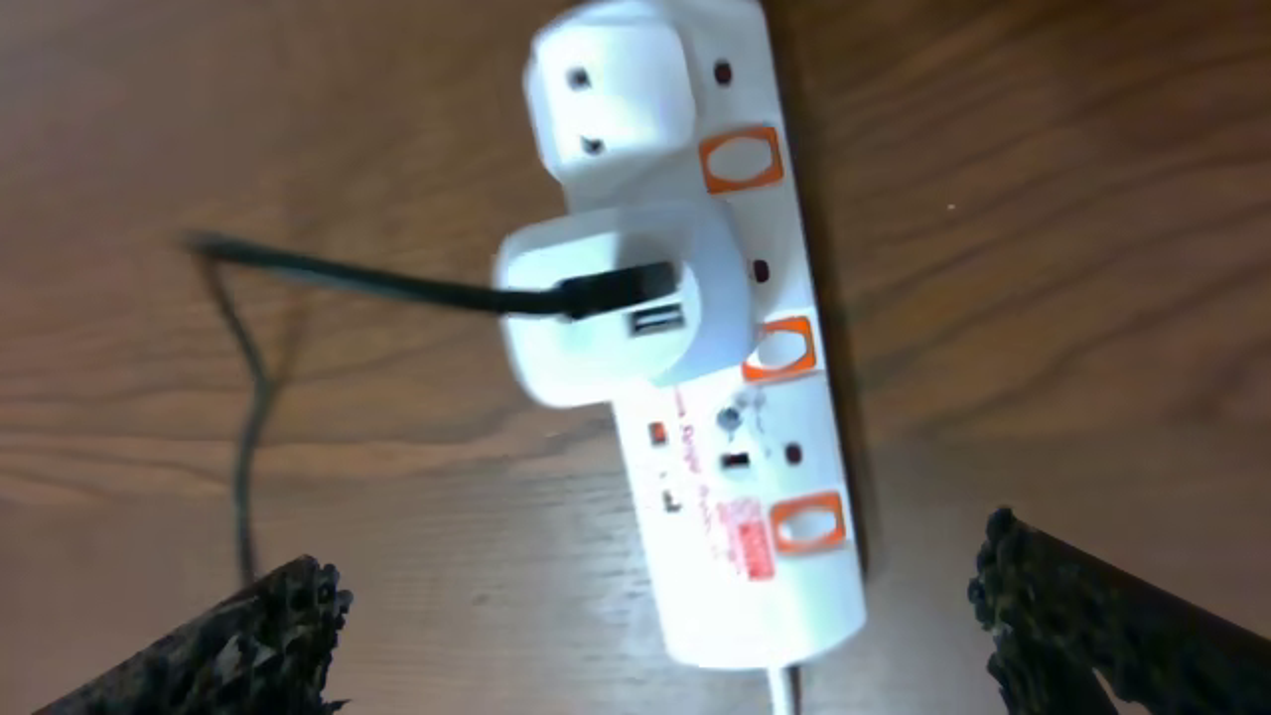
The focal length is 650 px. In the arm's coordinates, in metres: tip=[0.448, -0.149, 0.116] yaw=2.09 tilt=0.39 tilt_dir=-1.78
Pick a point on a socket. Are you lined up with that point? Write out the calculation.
Socket: pixel (765, 495)
Where the gripper would land: (730, 416)
Error right in the image ≈ 0.011 m
Error up in the image ≈ -0.023 m
Image right, in the arm's axes = (cos(yaw), sin(yaw)) = (cos(2.09), sin(2.09)) = (-0.496, 0.868)
Image up, in the arm's axes = (-sin(yaw), cos(yaw)) = (-0.868, -0.496)
Move = error right · image right + error up · image up = 0.011 · (-0.496, 0.868) + (-0.023) · (-0.868, -0.496) = (0.015, 0.021) m
New position = tip + move = (0.448, -0.149) + (0.015, 0.021) = (0.463, -0.128) m
Distance to move = √(0.015² + 0.021²) = 0.026 m
Lined up (within 0.02 m)? 0.026 ≥ 0.02, so no
